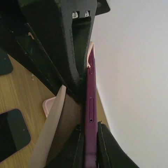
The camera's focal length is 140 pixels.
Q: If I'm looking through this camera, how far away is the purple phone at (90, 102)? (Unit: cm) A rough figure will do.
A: Around 9 cm.
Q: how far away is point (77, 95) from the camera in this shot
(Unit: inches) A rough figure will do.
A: Around 4 in.
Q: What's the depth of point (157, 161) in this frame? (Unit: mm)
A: Around 467 mm.
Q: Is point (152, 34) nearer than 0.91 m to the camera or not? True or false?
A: True.
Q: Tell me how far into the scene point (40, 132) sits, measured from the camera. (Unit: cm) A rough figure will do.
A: Around 29 cm.
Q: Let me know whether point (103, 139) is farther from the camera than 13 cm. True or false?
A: False.
